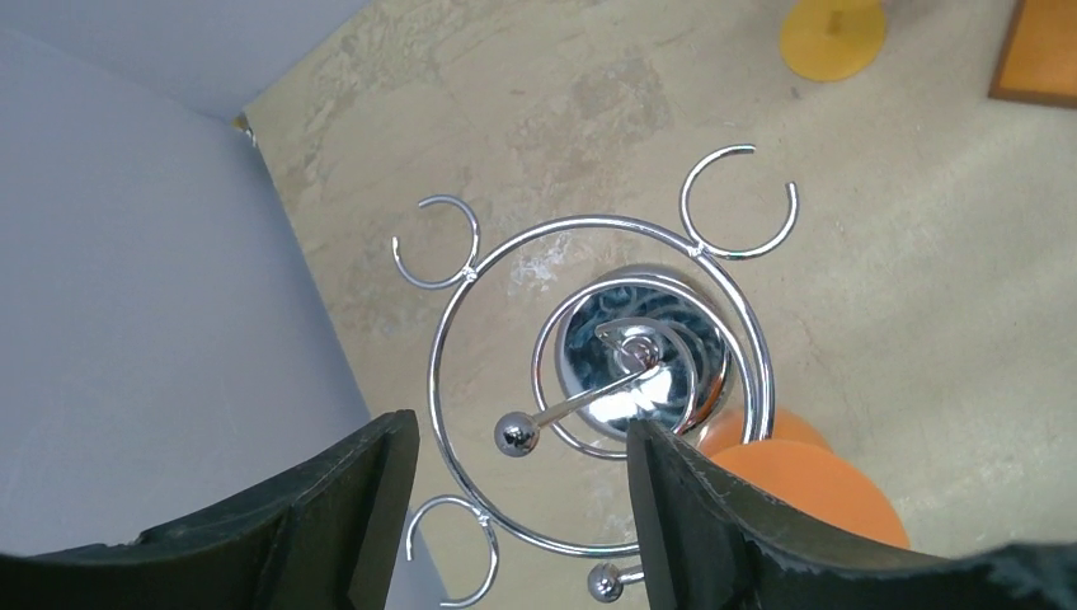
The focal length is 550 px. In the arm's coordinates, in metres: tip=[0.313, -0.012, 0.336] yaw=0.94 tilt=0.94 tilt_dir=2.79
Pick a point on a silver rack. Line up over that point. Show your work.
Silver rack: pixel (644, 339)
Where the gripper would land: (665, 358)
Gap right in the picture ~ -0.016 m
Gap up in the picture ~ 0.015 m
Picture right, in the arm's axes = (cos(yaw), sin(yaw)) = (cos(0.94), sin(0.94)) = (0.590, 0.808)
Picture up, in the arm's axes = (-sin(yaw), cos(yaw)) = (-0.808, 0.590)
Move = gap right * picture right + gap up * picture up = -0.016 * (0.590, 0.808) + 0.015 * (-0.808, 0.590) = (-0.022, -0.004) m
New position = tip + move = (0.313, -0.012) + (-0.022, -0.004) = (0.291, -0.016) m
Distance to move = sqrt((-0.022)**2 + (-0.004)**2) = 0.022 m
Lined up before moving (within 0.02 m)? 0.022 >= 0.02, so no
